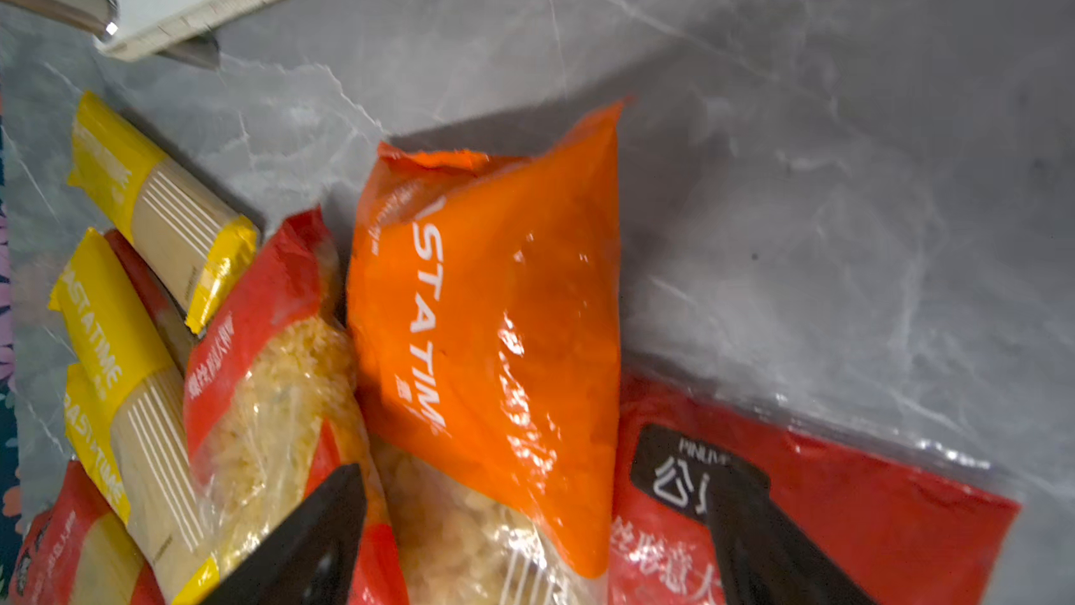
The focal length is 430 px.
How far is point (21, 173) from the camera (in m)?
0.532
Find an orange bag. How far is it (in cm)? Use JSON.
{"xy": [485, 255], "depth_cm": 14.8}
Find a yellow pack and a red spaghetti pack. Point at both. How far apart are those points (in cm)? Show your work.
Yellow pack: pixel (132, 407), depth ≈ 31.2 cm
Red spaghetti pack: pixel (778, 532), depth ≈ 7.3 cm
Difference across the image ≈ 33.5 cm
Depth difference = 31.2 - 7.3 = 23.9 cm
Total distance = sqrt(difference across the image^2 + depth difference^2) = sqrt(33.5^2 + 23.9^2) = 41.2 cm
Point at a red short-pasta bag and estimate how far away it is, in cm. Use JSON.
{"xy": [85, 587], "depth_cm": 35.6}
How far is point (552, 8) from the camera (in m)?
0.230
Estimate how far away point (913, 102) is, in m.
0.166
